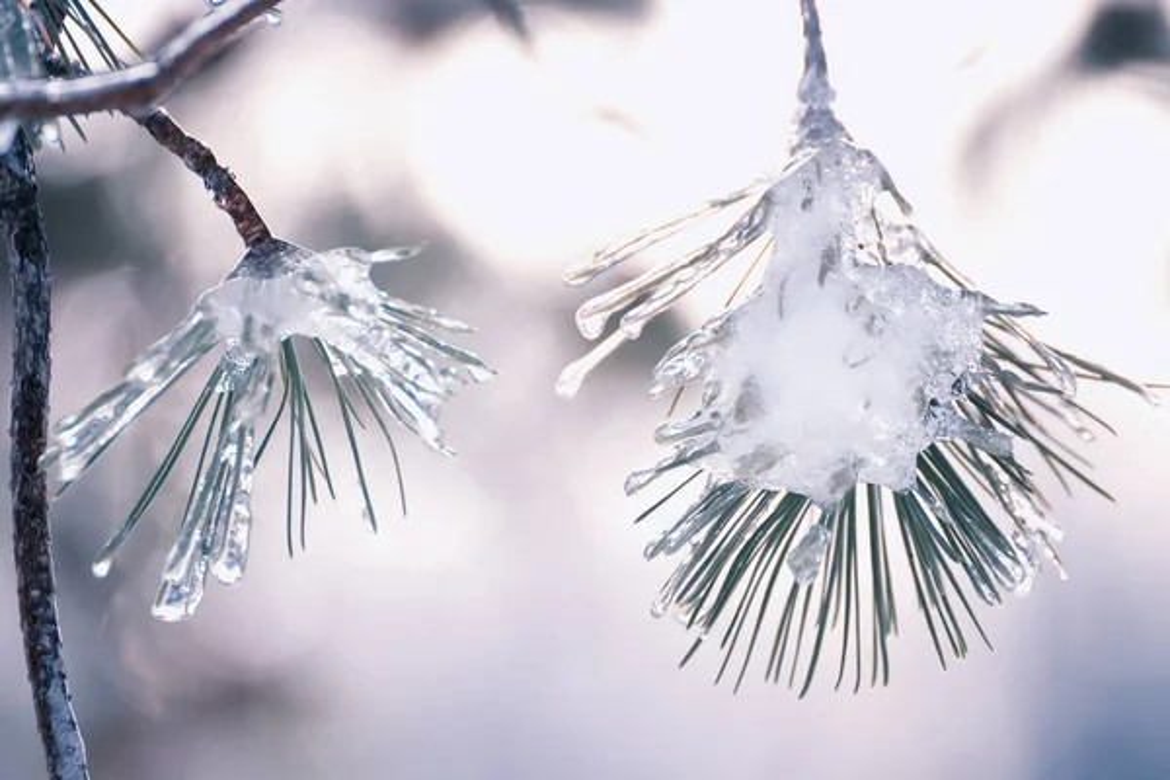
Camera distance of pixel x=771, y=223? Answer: About 33.4 centimetres.
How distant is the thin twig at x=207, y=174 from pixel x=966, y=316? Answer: About 15.9 centimetres.
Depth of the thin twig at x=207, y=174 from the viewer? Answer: About 35.2 centimetres.
